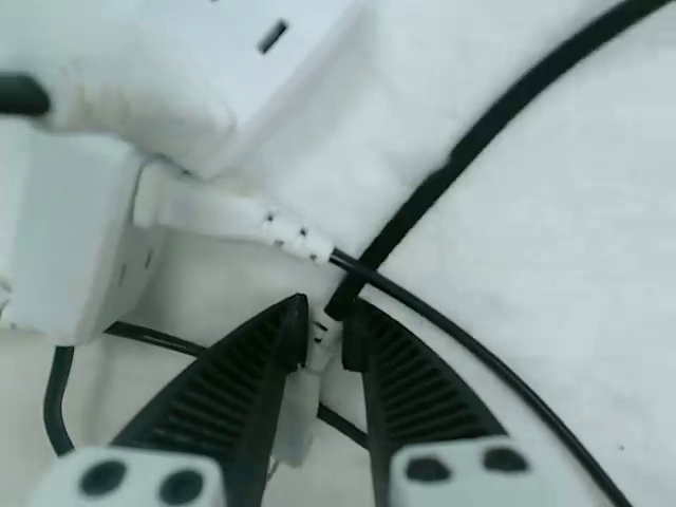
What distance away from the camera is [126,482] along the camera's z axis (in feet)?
0.23

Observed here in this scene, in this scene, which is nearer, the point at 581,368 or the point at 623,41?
the point at 623,41

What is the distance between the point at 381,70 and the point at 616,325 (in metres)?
0.08

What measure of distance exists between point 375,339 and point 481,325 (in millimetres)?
27

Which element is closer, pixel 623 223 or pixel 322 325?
pixel 623 223

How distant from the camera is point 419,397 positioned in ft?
0.31

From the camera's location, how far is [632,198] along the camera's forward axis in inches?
3.94

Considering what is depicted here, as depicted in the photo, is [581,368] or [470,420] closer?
[470,420]

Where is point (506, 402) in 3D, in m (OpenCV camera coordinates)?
(0.041, 0.038, 0.123)

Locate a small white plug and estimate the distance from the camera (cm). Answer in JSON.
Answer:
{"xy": [307, 353], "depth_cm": 12.7}

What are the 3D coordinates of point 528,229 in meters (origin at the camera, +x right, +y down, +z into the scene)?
(0.040, -0.005, 0.106)

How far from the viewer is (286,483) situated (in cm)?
14.6

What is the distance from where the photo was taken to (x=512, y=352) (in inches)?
4.63

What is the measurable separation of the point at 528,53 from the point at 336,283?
65mm

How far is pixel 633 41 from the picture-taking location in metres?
0.09

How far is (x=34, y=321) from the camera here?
10.3 cm

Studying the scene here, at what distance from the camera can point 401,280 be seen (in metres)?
0.12

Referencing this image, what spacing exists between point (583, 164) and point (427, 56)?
3.9 cm
